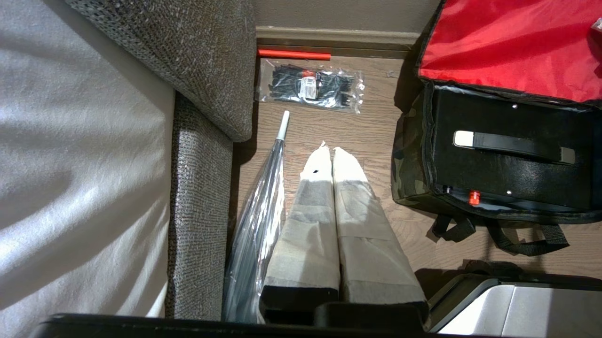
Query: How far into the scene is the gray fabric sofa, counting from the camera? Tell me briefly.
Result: Maybe 0.299 m.
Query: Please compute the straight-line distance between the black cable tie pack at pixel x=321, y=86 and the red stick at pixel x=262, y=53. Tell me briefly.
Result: Approximately 0.159 m.
